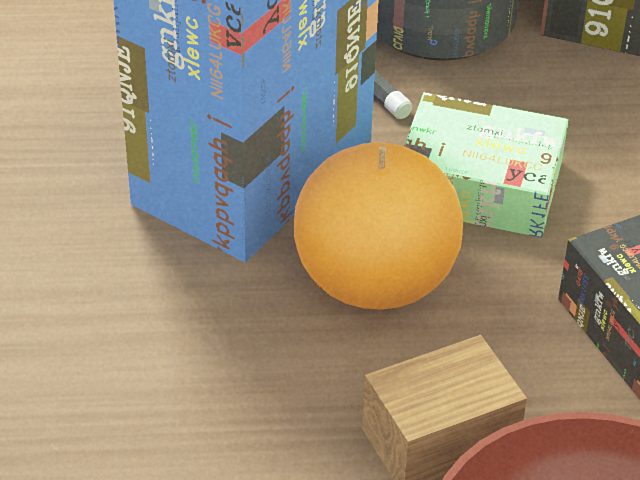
How far from the camera would you say the block @ x=438, y=408 is, in mm? No need to be exact. Leave out the unit.
612
Measure how much further back the surface at x=119, y=122 is relative to the surface at x=127, y=2. In mm, please. No need to be exact. Leave out the unit.
123
Can you measure the block @ x=438, y=408 to the box @ x=493, y=159, in mm? No need to be exact. Leave out the unit.
149
Can you see whether the surface at x=480, y=354 or the surface at x=384, y=31 is farther from the camera?
surface at x=384, y=31
Can you tell how far the box @ x=493, y=159 is from the camera, in mm? No need to be exact. Leave out the unit.
720
